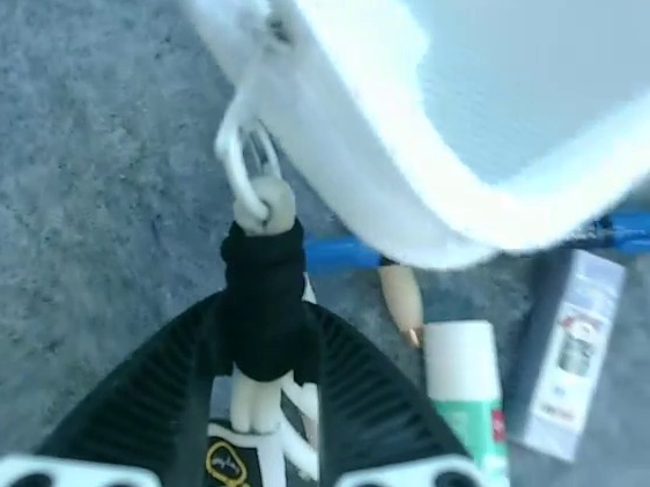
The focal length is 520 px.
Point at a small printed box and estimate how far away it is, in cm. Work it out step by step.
Position in the image: (576, 286)
Edge pixels: (536, 450), (585, 251)
Apparent span = √((585 - 536)² + (450 - 251)²) = 205 px
Actual span ≈ 6.0 cm
Depth = focal length × actual span / apparent span = 520 × 6.0 / 205 = 15.2 cm
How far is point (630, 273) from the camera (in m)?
0.176
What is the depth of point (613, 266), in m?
0.160
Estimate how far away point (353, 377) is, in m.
0.097
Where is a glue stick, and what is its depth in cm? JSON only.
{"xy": [463, 385], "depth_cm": 14.8}
